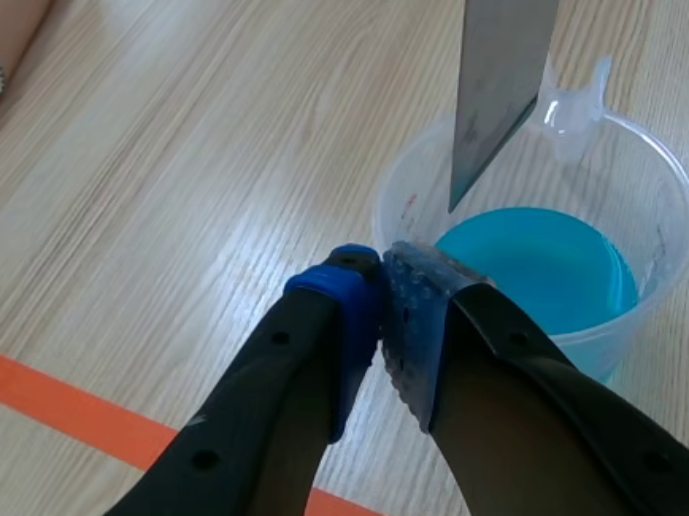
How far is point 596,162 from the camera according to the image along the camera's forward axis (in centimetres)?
21.7

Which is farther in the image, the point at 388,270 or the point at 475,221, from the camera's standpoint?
the point at 475,221

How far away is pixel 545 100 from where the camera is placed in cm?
21.7

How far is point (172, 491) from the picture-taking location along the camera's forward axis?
0.200 feet

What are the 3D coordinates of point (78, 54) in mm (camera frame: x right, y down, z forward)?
(-192, -147, 441)

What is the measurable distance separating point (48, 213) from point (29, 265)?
36 millimetres

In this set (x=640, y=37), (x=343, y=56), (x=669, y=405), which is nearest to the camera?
(x=669, y=405)

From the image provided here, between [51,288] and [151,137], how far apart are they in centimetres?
10.9

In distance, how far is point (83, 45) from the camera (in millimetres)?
446

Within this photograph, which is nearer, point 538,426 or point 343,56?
point 538,426

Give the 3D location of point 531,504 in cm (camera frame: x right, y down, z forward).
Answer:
(2.3, 3.1, 7.9)

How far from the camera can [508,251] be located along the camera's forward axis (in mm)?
254

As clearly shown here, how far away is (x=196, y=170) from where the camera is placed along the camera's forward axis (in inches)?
13.84

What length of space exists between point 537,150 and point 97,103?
0.299 m

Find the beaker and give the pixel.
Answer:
(661,175)

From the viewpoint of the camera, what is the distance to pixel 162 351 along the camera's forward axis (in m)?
0.291

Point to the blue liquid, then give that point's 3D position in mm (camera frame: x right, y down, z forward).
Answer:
(542, 270), at (78, 5, 249)

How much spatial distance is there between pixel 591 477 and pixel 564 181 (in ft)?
0.605

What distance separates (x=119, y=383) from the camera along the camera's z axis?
286 mm
